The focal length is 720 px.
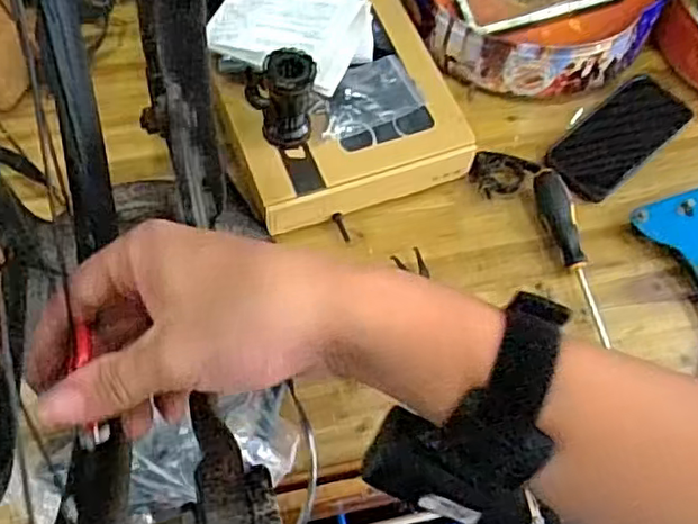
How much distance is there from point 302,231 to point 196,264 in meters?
0.441

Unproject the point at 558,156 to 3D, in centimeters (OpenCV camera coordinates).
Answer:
(22.7, -11.4, 78.5)

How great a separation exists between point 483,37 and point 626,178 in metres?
0.216

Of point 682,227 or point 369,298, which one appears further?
point 682,227

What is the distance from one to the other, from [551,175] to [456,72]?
0.169 m

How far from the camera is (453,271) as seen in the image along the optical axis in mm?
722

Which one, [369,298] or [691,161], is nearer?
[369,298]

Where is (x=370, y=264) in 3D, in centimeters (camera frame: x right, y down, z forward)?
(2.1, 0.3, 71.5)

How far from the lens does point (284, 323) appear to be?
25.6 centimetres

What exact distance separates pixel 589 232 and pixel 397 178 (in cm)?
20.1

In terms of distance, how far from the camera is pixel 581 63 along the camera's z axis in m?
0.763

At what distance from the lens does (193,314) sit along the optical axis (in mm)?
264

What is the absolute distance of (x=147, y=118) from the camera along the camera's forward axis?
0.385m

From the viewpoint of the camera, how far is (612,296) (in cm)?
71.5

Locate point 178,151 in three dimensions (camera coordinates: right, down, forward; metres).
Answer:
(-0.089, -0.058, 0.375)

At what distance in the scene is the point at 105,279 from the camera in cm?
29.2

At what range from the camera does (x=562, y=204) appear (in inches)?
28.37

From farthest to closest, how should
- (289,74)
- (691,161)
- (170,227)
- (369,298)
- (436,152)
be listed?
1. (691,161)
2. (436,152)
3. (289,74)
4. (170,227)
5. (369,298)

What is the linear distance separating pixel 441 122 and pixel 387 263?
15.1 centimetres

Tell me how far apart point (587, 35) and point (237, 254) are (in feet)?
2.185

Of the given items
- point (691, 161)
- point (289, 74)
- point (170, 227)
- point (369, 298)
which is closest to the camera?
point (369, 298)

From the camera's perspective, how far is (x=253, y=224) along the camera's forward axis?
69.5 centimetres

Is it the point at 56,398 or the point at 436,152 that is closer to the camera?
the point at 56,398
